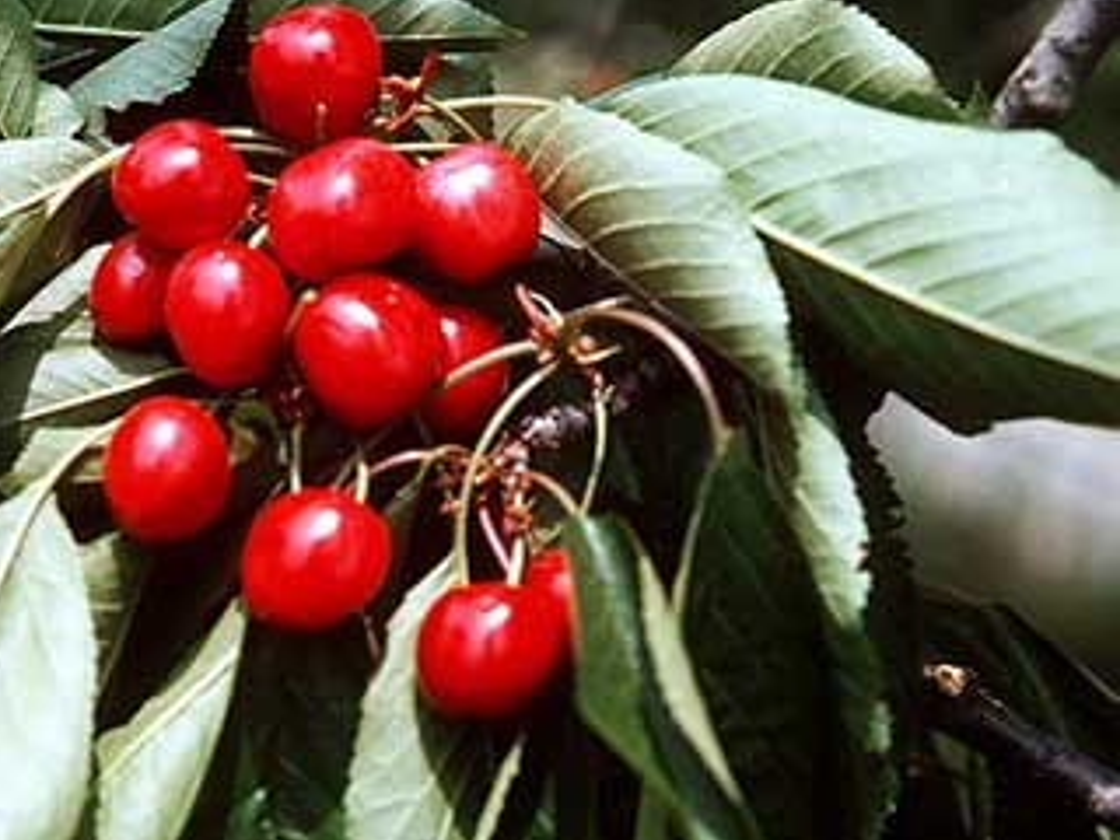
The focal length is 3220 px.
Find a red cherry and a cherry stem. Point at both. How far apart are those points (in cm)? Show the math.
Red cherry: pixel (369, 348), depth ≈ 46.5 cm
Cherry stem: pixel (477, 463), depth ≈ 47.3 cm
Difference in the image plane ≈ 2.3 cm
Depth difference = 47.3 - 46.5 = 0.8 cm
Straight-line distance = √(difference in the image plane² + depth difference²) = √(2.3² + 0.8²) = 2.4 cm
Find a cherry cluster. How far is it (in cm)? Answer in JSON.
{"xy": [323, 341], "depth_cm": 46.9}
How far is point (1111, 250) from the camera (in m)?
0.44
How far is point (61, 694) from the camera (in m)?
0.45
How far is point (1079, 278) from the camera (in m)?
0.44
